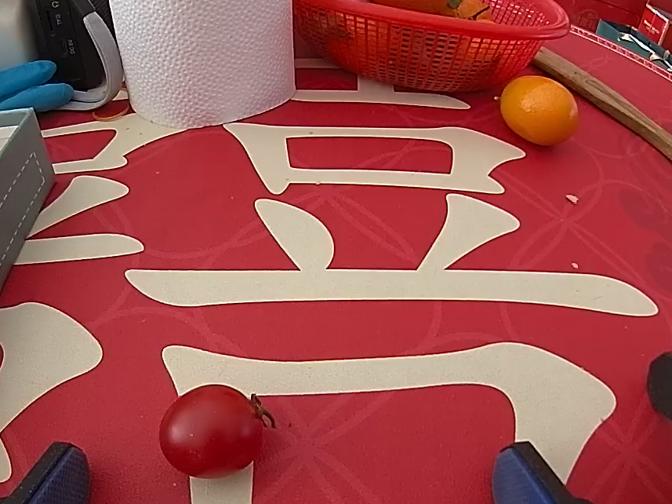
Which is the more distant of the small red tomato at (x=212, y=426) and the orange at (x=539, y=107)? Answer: the orange
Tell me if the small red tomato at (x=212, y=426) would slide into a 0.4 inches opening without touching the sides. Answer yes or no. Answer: no
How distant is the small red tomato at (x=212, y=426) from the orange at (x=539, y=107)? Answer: 0.186 meters
